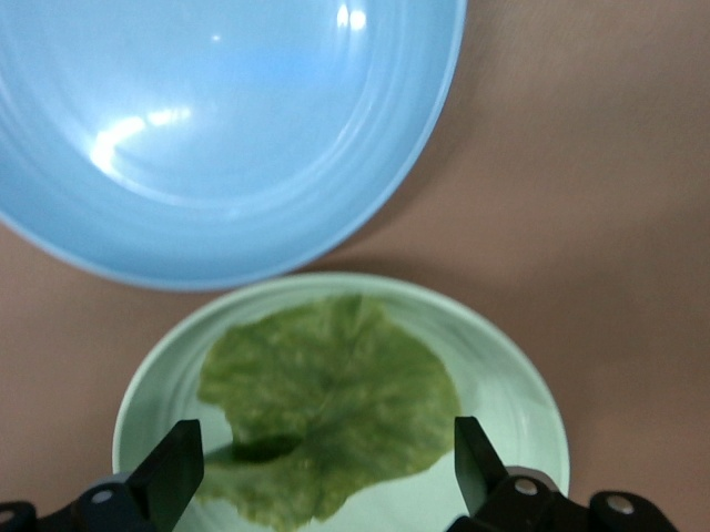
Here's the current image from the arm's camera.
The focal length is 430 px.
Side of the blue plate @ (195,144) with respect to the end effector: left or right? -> left
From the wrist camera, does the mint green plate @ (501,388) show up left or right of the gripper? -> right
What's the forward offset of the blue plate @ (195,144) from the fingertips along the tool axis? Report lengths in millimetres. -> about 22 millimetres
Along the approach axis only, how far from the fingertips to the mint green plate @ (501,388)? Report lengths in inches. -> about 0.8 inches
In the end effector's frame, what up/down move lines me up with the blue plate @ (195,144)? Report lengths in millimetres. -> 108 millimetres up
